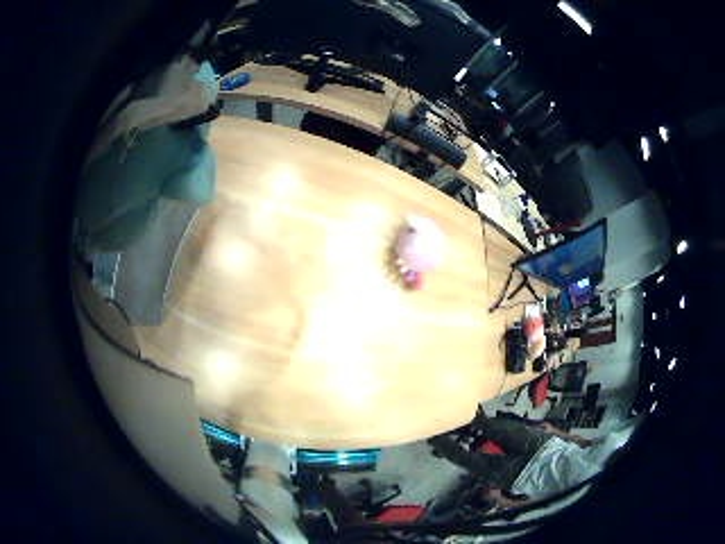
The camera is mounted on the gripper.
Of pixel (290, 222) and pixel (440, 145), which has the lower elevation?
Pixel (290, 222).
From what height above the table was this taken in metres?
0.338 m.
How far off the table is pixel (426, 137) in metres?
0.113 m.
